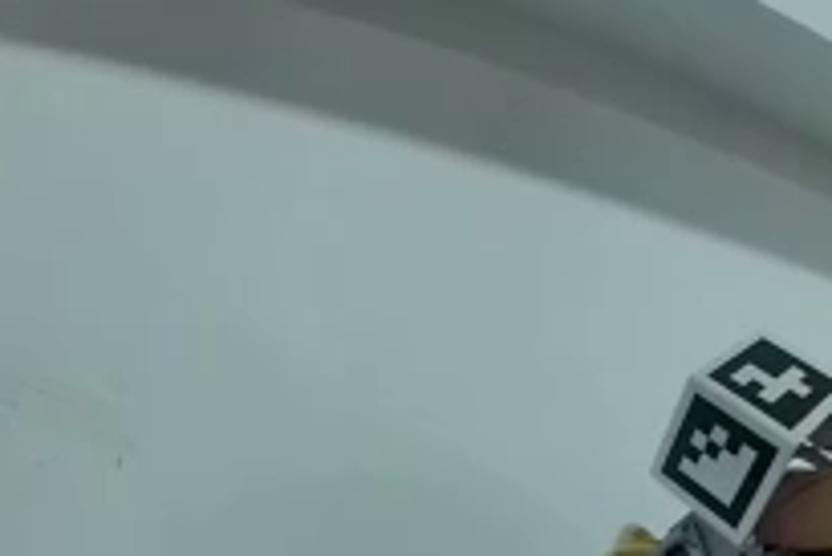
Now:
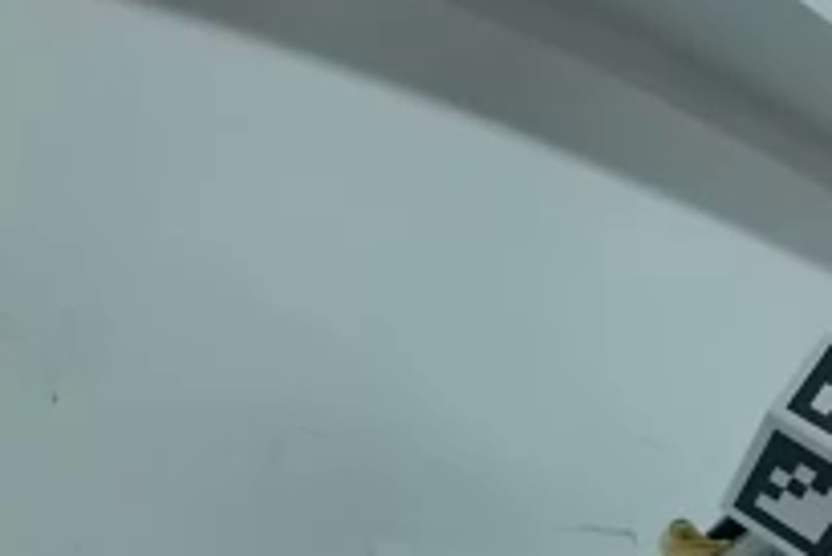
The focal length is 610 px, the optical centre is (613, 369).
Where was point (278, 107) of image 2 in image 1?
[307, 167]
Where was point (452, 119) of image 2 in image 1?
[476, 167]
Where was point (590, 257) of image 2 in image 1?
[618, 292]
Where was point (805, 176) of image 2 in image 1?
[825, 194]
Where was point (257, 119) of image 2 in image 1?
[288, 180]
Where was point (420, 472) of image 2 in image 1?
[465, 511]
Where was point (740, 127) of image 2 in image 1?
[757, 152]
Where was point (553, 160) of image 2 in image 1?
[576, 199]
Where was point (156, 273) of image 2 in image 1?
[201, 334]
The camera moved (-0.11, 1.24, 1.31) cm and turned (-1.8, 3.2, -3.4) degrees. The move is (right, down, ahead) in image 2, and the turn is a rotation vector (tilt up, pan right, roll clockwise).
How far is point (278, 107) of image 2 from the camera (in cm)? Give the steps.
Same point in image 1: (307, 167)
Lens distortion: too large to triangulate
Depth ≈ 44.2 cm
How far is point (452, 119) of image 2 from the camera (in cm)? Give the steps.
Same point in image 1: (476, 167)
Lens distortion: too large to triangulate
Depth ≈ 51.1 cm
